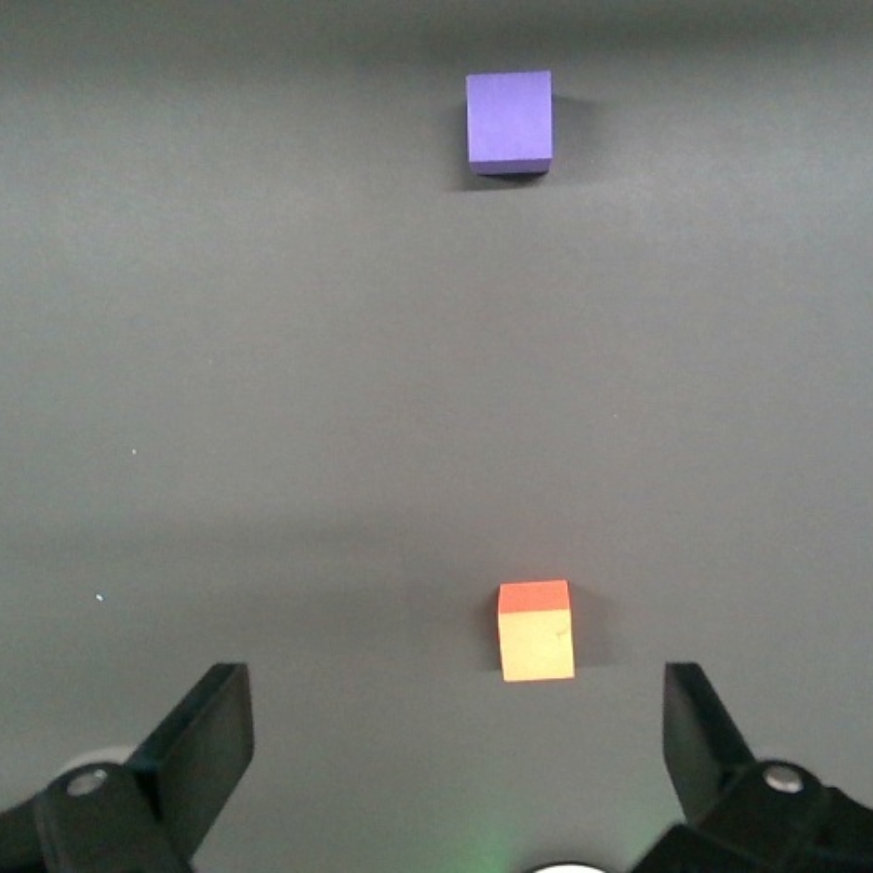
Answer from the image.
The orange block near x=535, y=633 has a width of 6.3 centimetres.
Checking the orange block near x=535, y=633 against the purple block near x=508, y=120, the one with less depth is the purple block.
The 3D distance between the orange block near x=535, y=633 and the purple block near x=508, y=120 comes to 40.5 centimetres.
